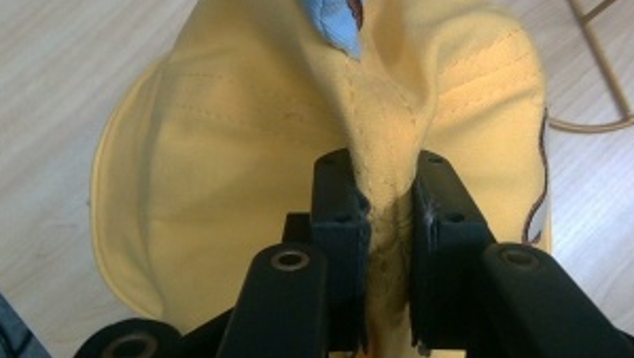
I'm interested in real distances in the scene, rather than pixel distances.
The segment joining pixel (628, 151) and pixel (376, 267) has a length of 0.30 metres.
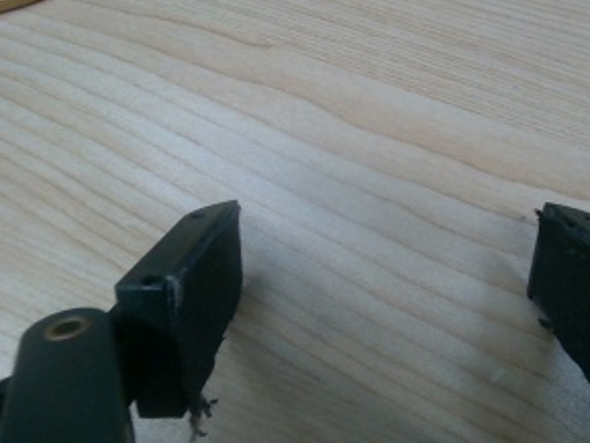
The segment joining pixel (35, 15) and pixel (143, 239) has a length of 0.10 metres.
